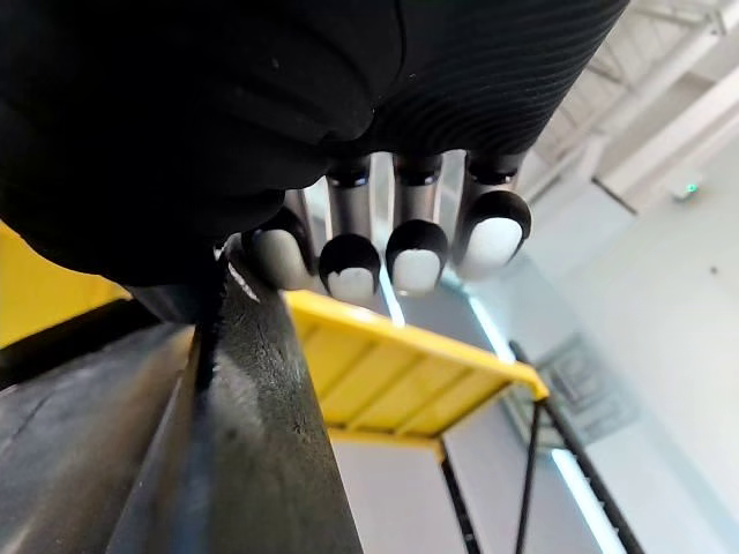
- Find the distance between the spot at (229,252) and the camera. No need to be exact. Write numbers in words.
- nine centimetres
- Which is closer to where the photo was taken from, the spot at (51,395) or the spot at (500,104)?
- the spot at (500,104)
- How big is the depth gap between the spot at (285,229) and the spot at (148,403)? No need to be exact. Write numbers in words.
- two centimetres
- Need depth of the spot at (549,103) from the camera. No need to be exact. Write numbers in words.
- eight centimetres
- Camera-to-spot at (574,25) range? No need to be exact. Write numbers in words.
- six centimetres
- what is distance between the spot at (285,229) and the spot at (51,395)
No need to be exact. Write numbers in words.
- nine centimetres
- What's the as-the-crow-flies distance from the spot at (574,25) to the spot at (500,104)? No need to be exact. Write numbers in words.
- two centimetres
